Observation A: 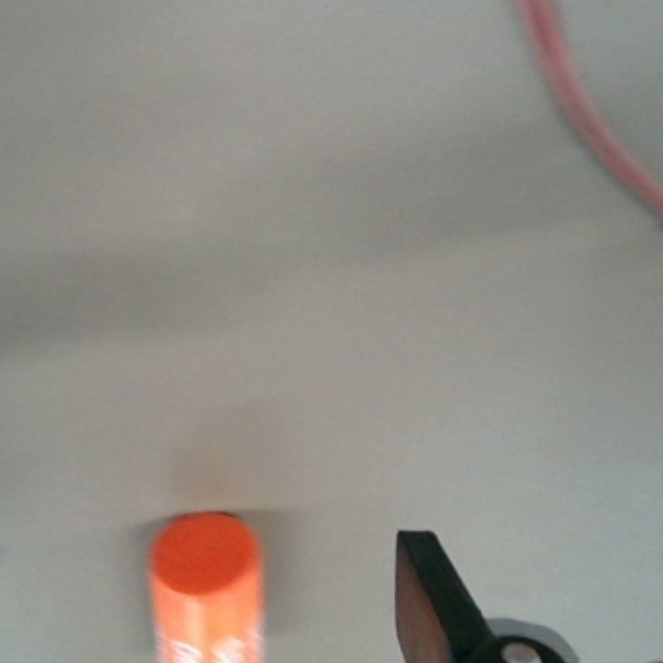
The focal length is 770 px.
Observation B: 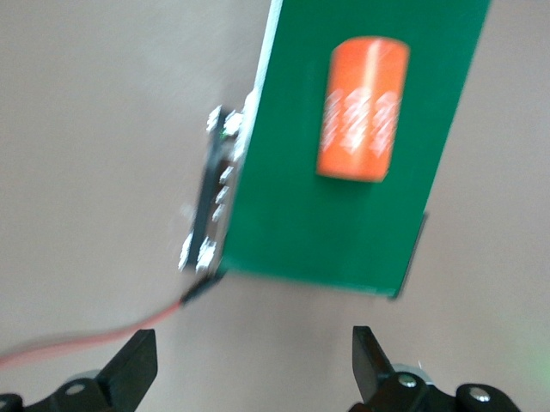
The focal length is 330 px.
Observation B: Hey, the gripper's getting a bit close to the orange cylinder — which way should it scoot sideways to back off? left
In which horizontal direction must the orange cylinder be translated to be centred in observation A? right
